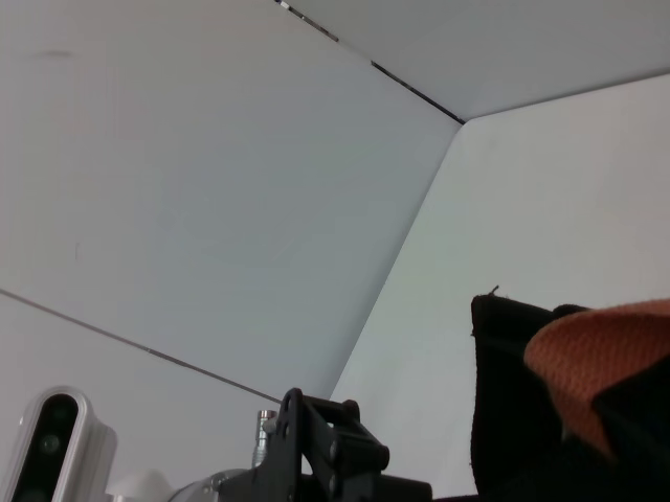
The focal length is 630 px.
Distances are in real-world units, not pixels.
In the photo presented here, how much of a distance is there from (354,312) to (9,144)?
417 millimetres

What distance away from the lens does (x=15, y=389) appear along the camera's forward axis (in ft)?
2.118

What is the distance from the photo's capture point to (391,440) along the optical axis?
607 millimetres

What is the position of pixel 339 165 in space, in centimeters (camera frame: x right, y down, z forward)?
(-0.3, -10.5, 76.6)

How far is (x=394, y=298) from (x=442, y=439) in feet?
0.722

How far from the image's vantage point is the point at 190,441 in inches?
28.30

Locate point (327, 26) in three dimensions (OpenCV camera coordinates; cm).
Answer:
(-1.7, -25.7, 72.5)

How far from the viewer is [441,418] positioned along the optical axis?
1.829ft

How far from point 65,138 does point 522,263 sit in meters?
0.464

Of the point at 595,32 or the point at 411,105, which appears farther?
the point at 411,105

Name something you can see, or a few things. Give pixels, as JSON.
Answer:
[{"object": "bag", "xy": [508, 409]}, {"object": "strap", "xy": [601, 350]}]

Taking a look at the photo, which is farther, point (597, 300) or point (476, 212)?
point (476, 212)

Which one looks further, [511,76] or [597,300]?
[511,76]

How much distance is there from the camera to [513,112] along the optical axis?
2.271 feet

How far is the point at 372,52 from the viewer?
736mm

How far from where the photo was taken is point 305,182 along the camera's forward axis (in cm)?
75.2

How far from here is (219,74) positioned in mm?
702

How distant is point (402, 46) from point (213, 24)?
20.7 cm
